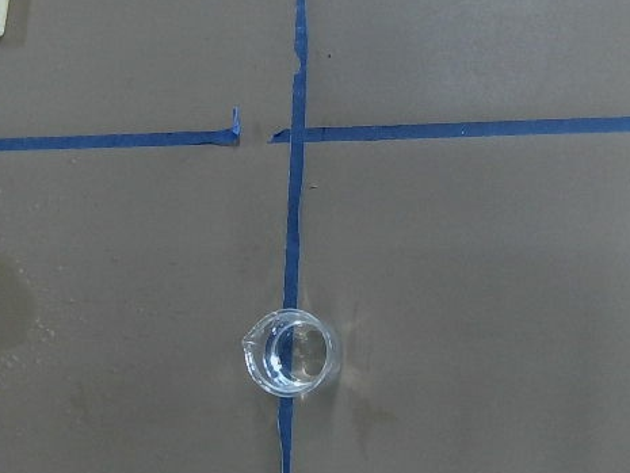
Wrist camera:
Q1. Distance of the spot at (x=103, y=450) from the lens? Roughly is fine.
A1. 17 inches

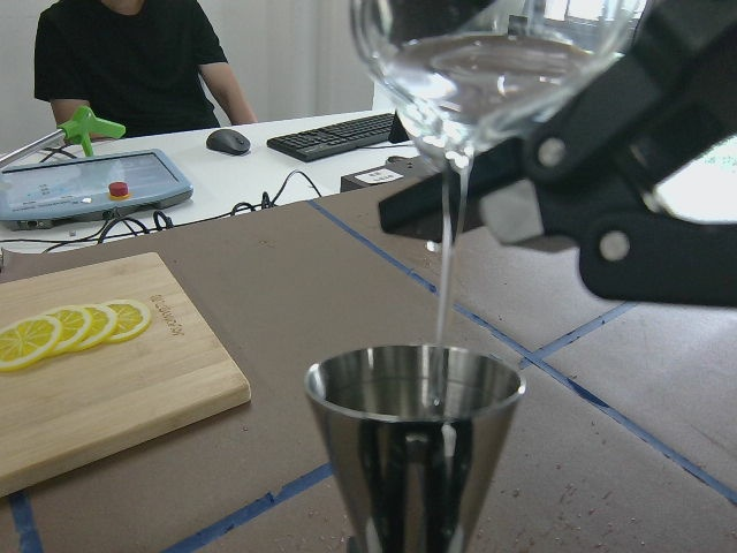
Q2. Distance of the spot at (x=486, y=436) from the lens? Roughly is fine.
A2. 6 inches

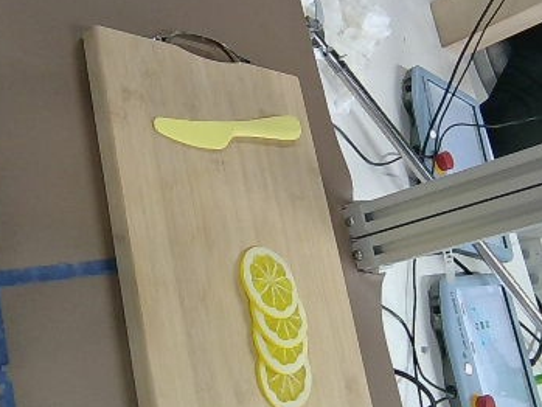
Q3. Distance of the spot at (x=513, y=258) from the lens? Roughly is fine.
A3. 47 inches

